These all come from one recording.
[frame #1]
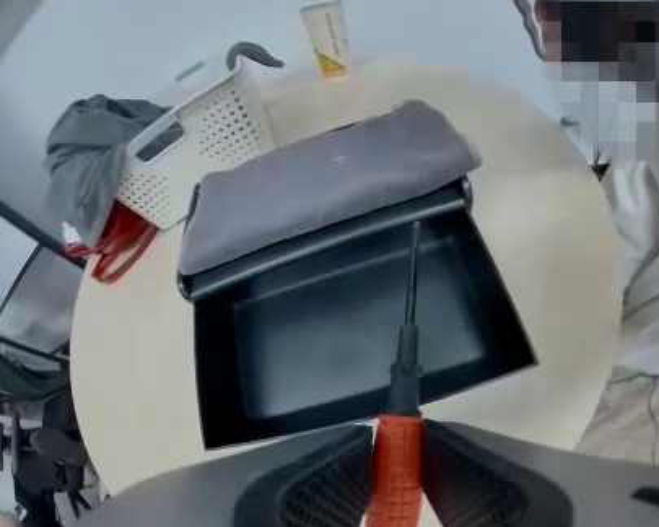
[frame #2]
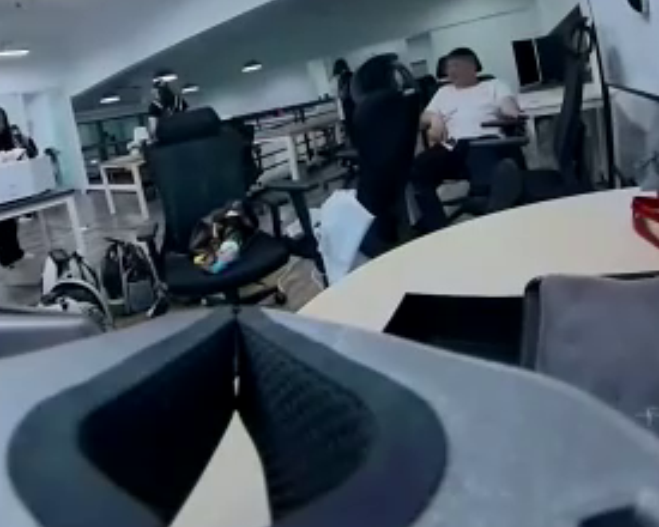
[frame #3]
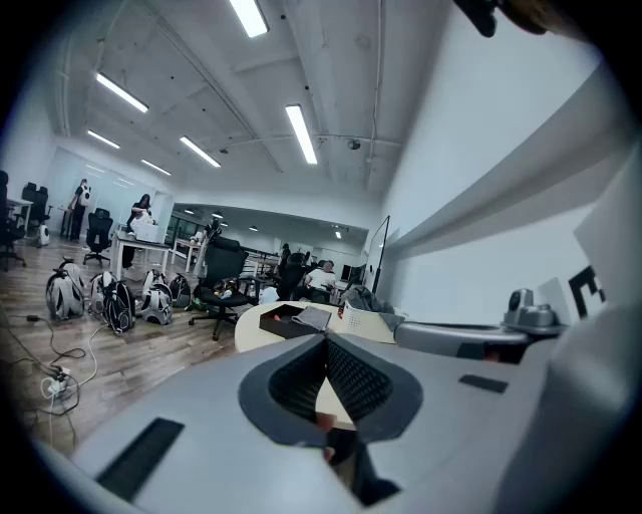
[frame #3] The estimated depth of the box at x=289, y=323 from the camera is 50.7 centimeters.
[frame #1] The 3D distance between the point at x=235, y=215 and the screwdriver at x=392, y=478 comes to 21.2 centimeters.
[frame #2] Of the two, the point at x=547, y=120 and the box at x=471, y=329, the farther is the point at x=547, y=120.
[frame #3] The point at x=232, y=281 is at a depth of 169.3 centimeters.
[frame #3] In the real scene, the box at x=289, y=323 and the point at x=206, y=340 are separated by 141.0 centimeters, point to point.
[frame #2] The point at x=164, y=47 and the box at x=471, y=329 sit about 471.1 centimeters from each other.
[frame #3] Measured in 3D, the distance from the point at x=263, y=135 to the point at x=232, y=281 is 299.8 centimeters.
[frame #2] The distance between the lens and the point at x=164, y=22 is 341.7 centimeters.
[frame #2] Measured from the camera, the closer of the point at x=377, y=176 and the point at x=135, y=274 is the point at x=377, y=176.
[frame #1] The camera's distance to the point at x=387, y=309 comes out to 20.0 centimeters.
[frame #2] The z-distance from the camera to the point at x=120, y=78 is 375.7 centimeters.
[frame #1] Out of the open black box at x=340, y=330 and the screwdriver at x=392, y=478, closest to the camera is the screwdriver.
